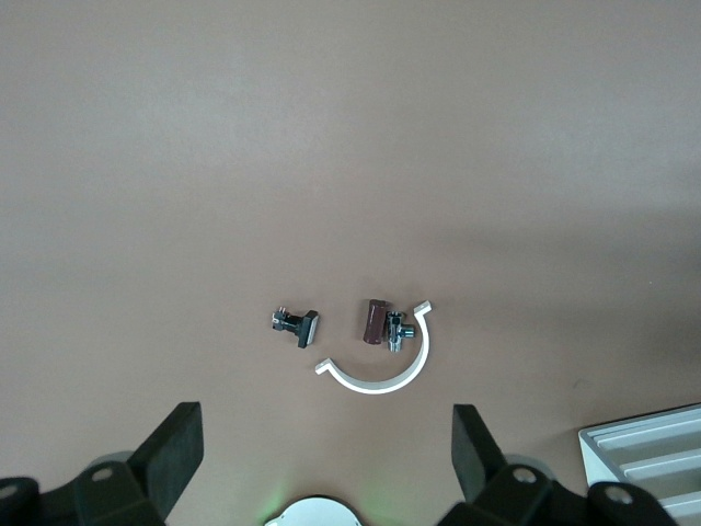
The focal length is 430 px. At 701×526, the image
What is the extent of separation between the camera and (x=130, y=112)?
58.3 cm

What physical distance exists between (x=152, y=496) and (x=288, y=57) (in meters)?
0.563

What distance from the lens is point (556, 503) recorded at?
0.099 metres

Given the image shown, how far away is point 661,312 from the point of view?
62.5cm

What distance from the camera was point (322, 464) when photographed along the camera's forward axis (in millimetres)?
698

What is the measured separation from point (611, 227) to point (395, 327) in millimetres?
339

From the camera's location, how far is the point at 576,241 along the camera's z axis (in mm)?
606

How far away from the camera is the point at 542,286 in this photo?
0.621 metres

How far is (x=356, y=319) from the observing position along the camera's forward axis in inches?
25.22

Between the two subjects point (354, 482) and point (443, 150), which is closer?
point (443, 150)

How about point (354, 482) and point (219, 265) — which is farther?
point (354, 482)

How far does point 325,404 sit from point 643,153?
1.924ft

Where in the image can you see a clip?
[410, 375]

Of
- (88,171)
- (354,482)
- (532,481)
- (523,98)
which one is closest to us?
(532,481)

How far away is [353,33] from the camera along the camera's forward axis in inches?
21.78

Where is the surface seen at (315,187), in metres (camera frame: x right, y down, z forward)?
(-0.053, -0.112, 0.599)

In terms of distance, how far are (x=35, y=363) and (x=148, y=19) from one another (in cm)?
54.8

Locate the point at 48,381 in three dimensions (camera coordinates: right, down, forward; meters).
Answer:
(-0.492, 0.184, 0.678)
